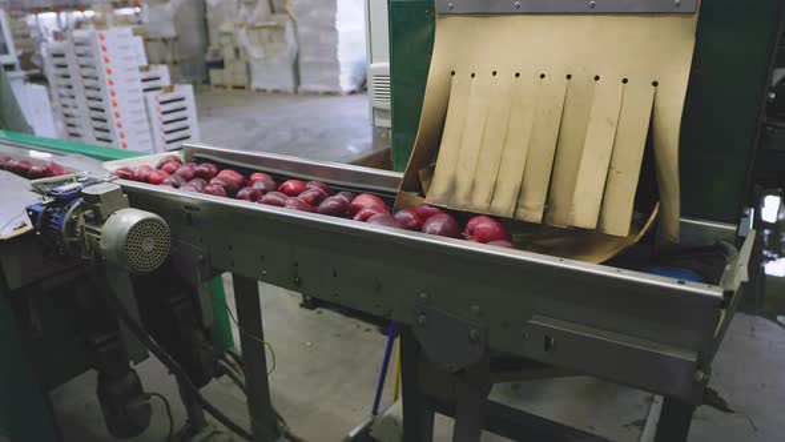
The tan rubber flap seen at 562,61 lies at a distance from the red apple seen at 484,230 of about 0.3m.
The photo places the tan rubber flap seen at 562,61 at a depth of 1.3m.
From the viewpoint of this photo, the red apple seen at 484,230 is 1.3m away.
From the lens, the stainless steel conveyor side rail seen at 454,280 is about 1.2m away.
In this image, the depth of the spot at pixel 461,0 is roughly 1.4m.
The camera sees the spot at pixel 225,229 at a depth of 1.4m.
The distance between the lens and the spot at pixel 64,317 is 1.8m.
